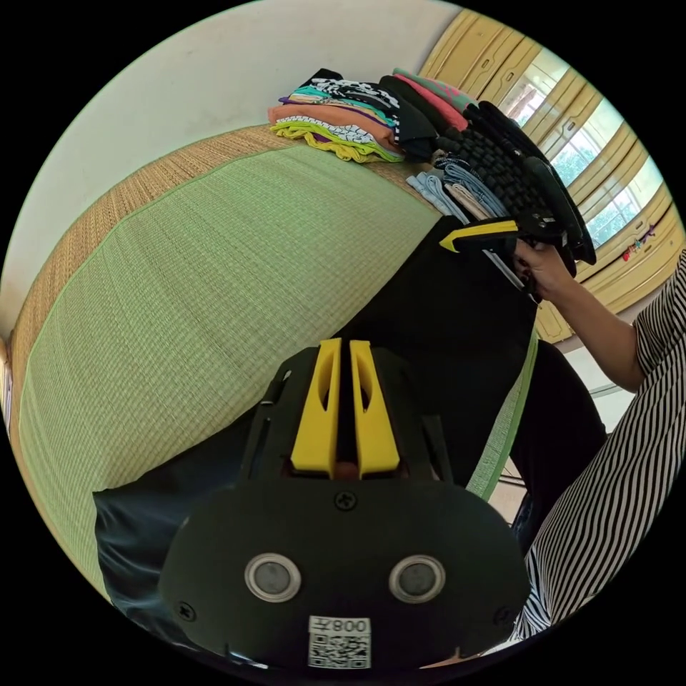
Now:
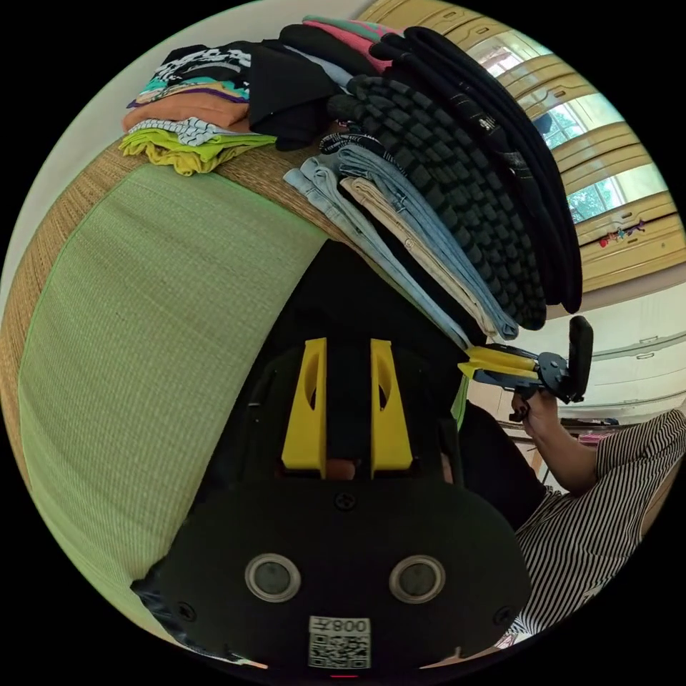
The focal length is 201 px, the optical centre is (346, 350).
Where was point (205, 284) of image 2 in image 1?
[377, 209]
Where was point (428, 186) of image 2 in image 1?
[494, 186]
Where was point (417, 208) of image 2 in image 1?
[489, 199]
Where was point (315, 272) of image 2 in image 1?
[436, 226]
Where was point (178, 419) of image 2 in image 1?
[359, 259]
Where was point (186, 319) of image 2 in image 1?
[368, 218]
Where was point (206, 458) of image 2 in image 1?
[376, 287]
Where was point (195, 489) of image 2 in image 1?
[359, 309]
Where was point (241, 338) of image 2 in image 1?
[403, 237]
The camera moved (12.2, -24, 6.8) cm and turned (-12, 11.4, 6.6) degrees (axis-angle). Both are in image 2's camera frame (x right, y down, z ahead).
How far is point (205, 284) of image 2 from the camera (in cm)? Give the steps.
In image 1: (377, 209)
Lens distortion: too large to triangulate
Estimated depth: about 18.2 cm
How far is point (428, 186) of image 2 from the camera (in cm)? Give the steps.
In image 1: (494, 186)
Lens distortion: too large to triangulate
Estimated depth: about 15.8 cm
